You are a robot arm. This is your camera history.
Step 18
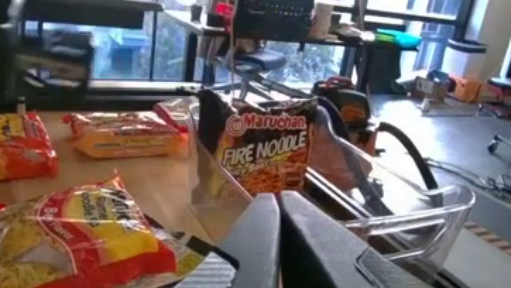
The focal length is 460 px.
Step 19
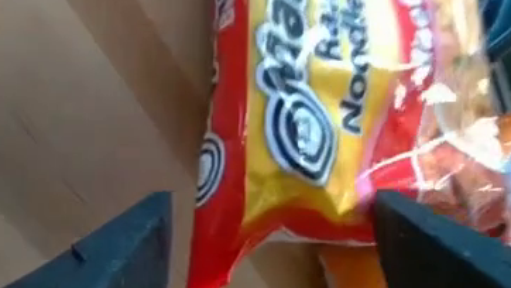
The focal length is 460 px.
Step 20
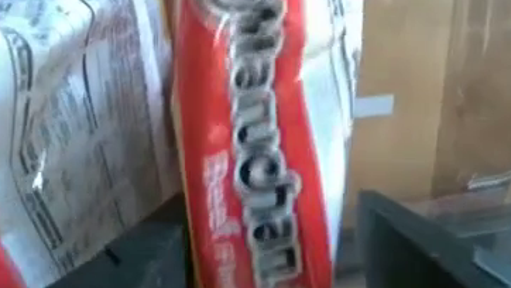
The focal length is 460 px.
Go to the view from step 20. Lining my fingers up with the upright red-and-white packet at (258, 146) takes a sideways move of 7 mm to the left.
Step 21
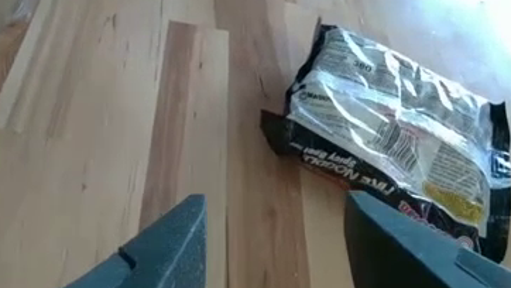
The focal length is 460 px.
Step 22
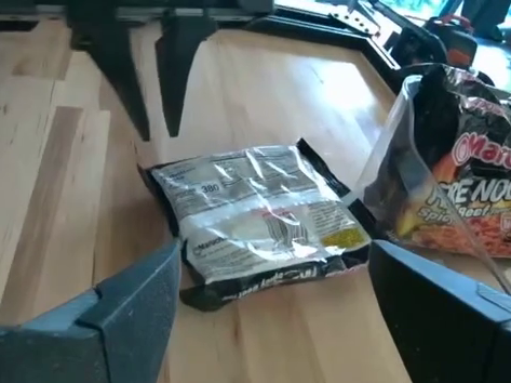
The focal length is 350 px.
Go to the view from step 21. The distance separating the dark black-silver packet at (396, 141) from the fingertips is 165 mm.
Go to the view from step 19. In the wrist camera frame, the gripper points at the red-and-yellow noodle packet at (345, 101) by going up.
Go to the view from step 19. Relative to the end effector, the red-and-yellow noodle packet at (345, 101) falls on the right.
